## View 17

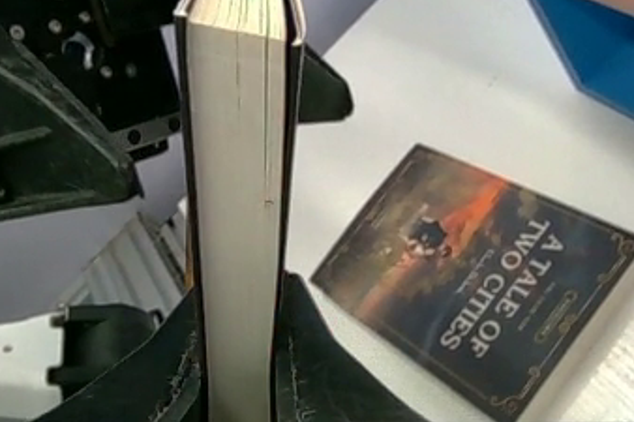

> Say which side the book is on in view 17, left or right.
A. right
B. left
A.
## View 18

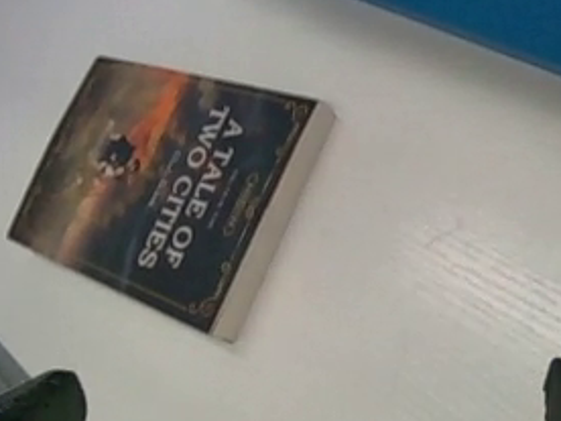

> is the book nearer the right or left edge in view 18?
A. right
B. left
B.
